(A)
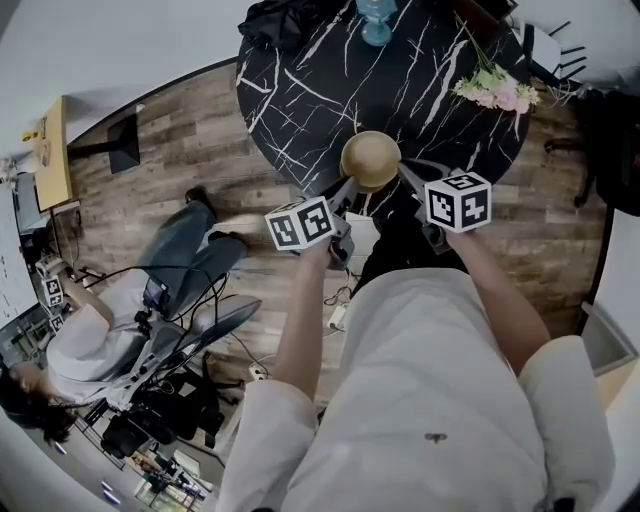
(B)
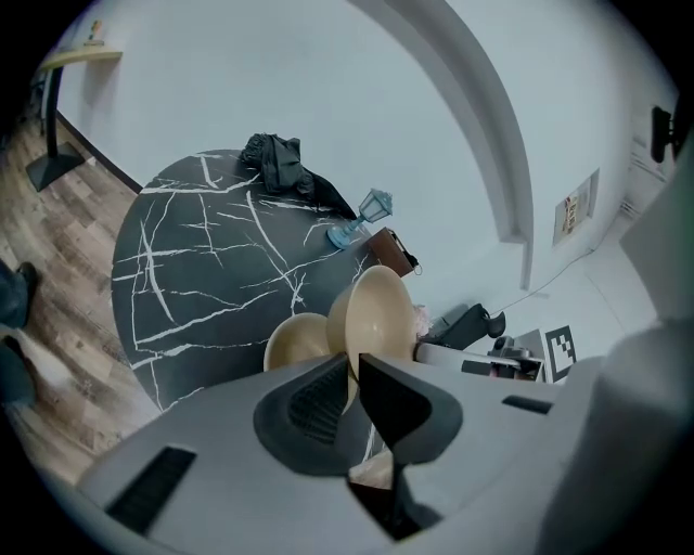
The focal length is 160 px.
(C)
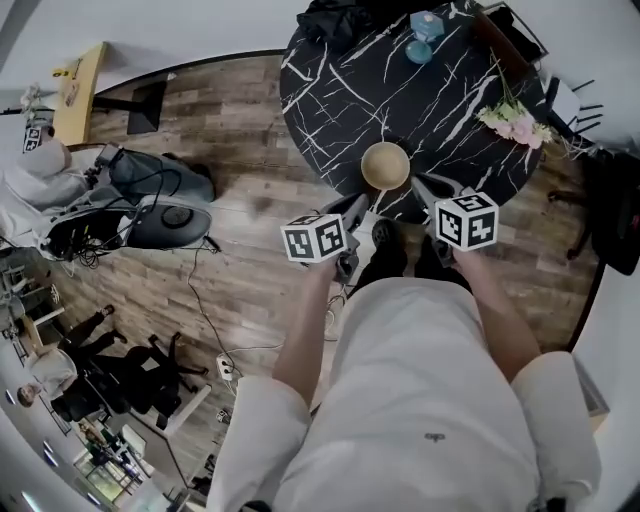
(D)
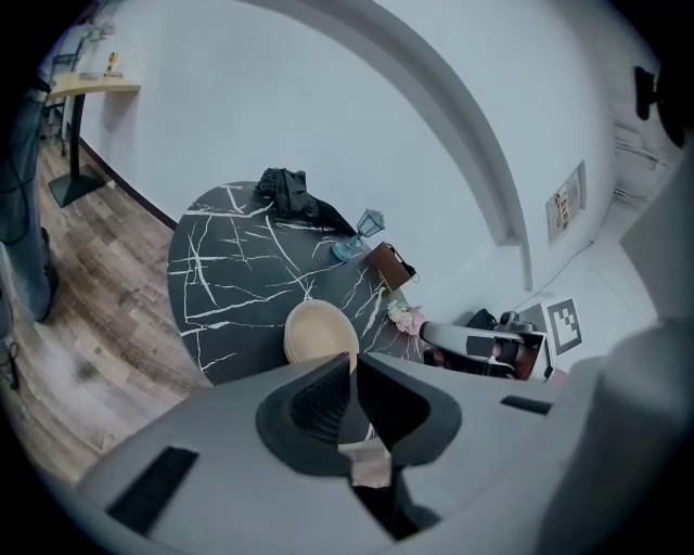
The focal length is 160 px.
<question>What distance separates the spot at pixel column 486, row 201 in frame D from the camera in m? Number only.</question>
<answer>0.724</answer>
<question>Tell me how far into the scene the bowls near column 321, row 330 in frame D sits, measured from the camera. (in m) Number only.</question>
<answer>0.263</answer>
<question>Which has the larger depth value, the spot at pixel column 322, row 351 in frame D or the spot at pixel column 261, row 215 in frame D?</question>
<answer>spot at pixel column 261, row 215 in frame D</answer>
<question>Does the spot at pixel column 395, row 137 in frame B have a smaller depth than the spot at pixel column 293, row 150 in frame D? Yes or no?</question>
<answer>Yes.</answer>
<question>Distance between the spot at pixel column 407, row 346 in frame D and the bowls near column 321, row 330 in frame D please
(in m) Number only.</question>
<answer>0.336</answer>
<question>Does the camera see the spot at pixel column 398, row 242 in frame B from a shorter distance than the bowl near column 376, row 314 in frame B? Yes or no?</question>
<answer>No.</answer>
